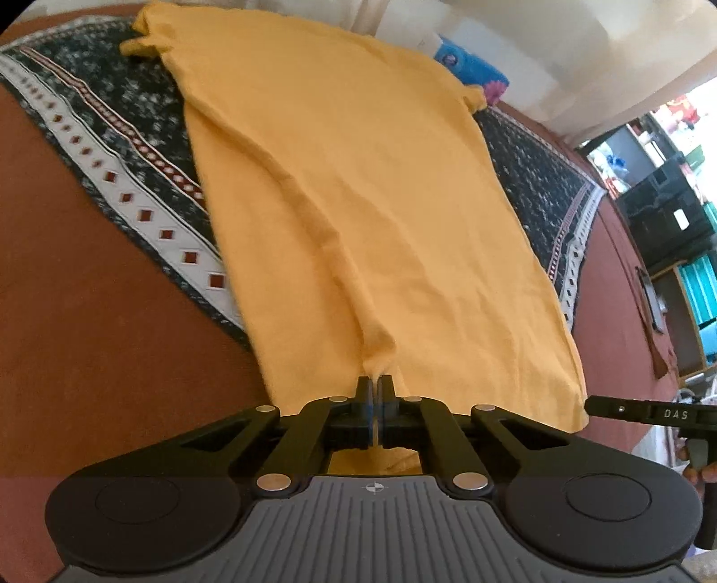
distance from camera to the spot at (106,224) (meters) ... 0.14
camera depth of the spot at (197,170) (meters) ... 0.17
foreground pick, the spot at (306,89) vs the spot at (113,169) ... spot at (113,169)
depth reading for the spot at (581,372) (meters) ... 0.26
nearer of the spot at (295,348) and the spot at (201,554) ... spot at (201,554)
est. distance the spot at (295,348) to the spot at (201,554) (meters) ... 0.12
